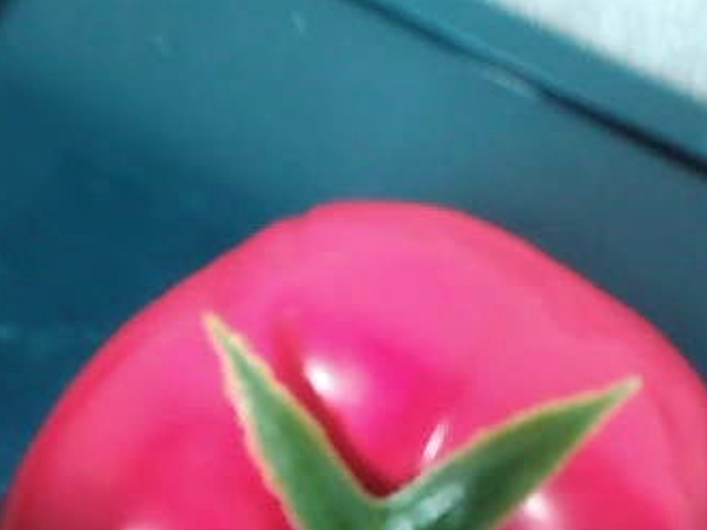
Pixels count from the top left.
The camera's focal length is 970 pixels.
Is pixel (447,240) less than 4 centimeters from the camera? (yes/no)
no
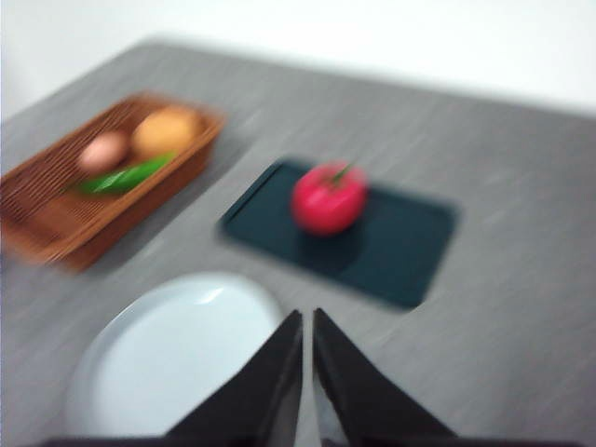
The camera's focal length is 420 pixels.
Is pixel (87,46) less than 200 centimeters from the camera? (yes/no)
yes
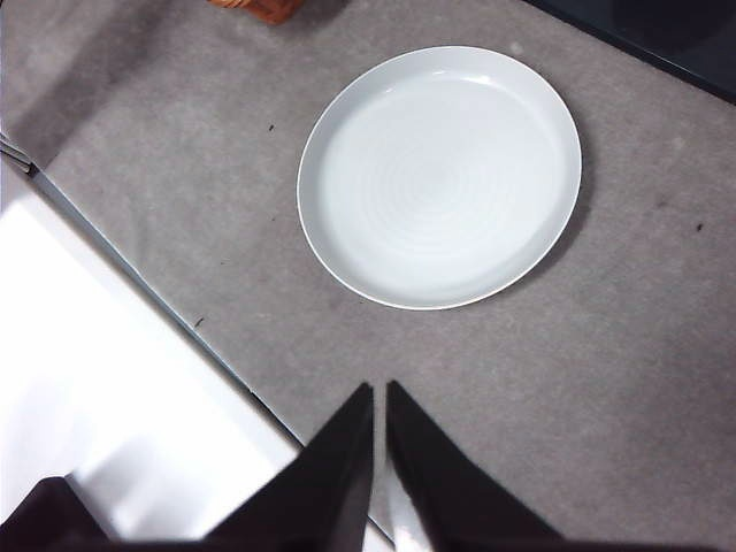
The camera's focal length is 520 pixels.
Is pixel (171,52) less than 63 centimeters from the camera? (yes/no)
yes
